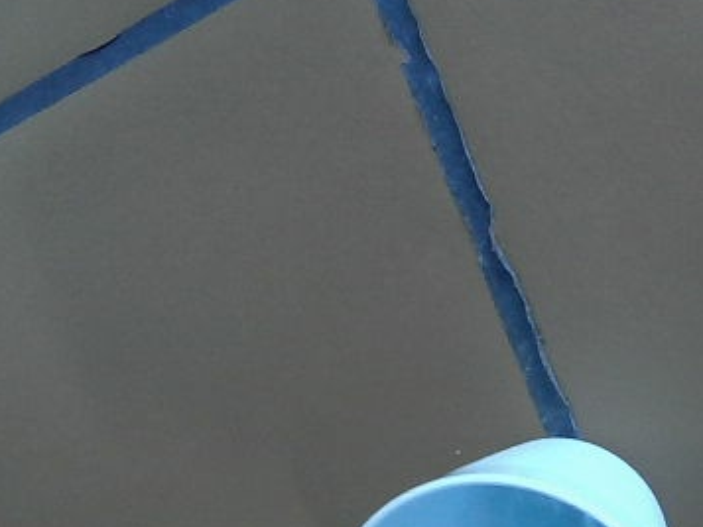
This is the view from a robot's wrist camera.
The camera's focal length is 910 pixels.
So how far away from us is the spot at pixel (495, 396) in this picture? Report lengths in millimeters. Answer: Its depth is about 260 mm.
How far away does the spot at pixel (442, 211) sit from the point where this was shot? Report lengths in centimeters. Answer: The spot at pixel (442, 211) sits about 26.4 cm away.
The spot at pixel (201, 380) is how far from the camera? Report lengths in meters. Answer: 0.297 m.
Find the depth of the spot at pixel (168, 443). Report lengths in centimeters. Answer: It's about 30.2 cm away.
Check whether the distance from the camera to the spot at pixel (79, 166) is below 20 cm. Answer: nope
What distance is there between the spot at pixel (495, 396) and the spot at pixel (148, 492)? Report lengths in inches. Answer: Best guess: 4.9 in.
